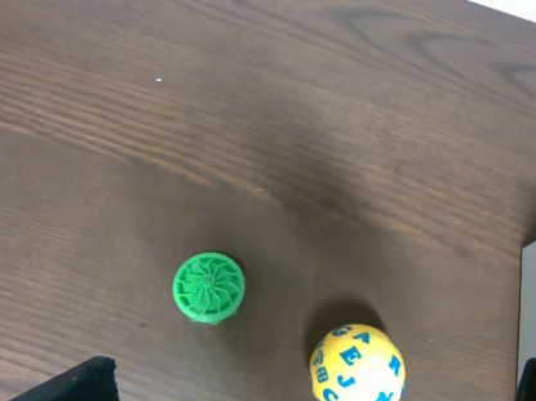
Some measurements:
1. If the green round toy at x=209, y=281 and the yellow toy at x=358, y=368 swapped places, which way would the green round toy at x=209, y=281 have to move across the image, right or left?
Right
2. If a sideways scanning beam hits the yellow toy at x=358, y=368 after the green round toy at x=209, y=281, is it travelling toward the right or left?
Right
